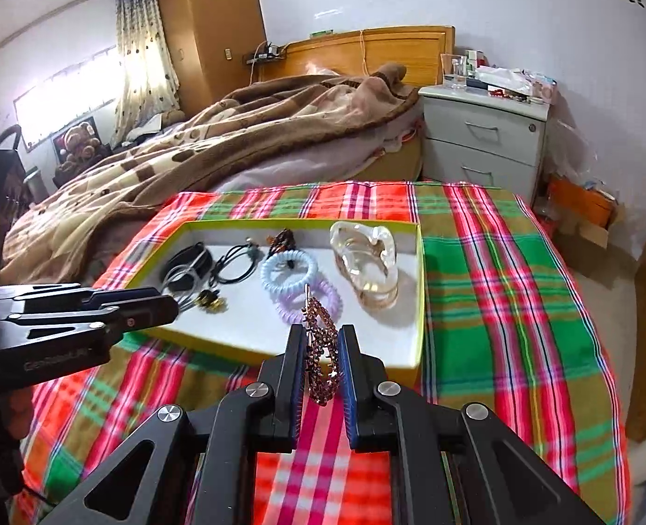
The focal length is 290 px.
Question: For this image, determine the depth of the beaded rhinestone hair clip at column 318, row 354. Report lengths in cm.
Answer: Roughly 11.5 centimetres from the viewpoint.

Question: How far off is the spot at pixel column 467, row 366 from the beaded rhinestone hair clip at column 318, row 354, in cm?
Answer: Straight line: 12.4 centimetres.

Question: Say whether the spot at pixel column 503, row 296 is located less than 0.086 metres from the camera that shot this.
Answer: no

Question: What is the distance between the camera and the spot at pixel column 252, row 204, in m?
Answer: Roughly 0.394 metres from the viewpoint.

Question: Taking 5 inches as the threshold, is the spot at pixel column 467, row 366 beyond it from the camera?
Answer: yes

